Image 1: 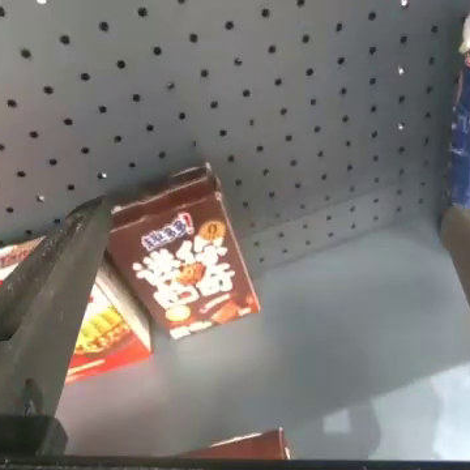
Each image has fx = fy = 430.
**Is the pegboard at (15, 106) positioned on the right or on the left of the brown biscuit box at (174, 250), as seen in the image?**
left

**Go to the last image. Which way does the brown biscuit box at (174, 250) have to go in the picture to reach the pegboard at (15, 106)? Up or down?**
up

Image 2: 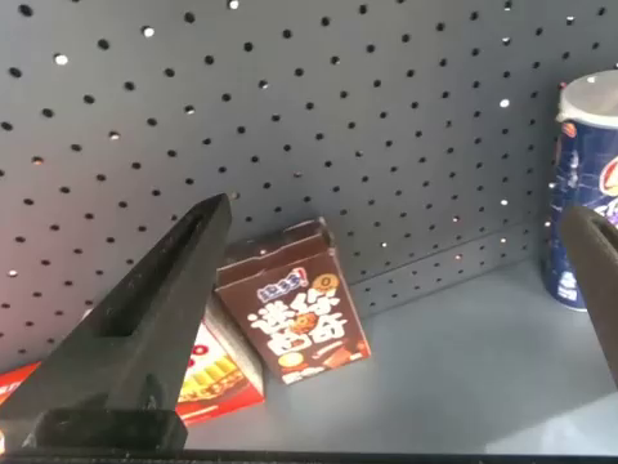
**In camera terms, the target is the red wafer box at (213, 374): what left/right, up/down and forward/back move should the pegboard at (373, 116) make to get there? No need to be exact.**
5 inches left / 8 inches down / 2 inches forward

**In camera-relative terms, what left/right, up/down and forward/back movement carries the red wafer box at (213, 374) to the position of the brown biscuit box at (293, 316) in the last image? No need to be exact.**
3 inches right / 2 inches up / 0 inches back

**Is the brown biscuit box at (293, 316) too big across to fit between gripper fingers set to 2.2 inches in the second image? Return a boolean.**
true

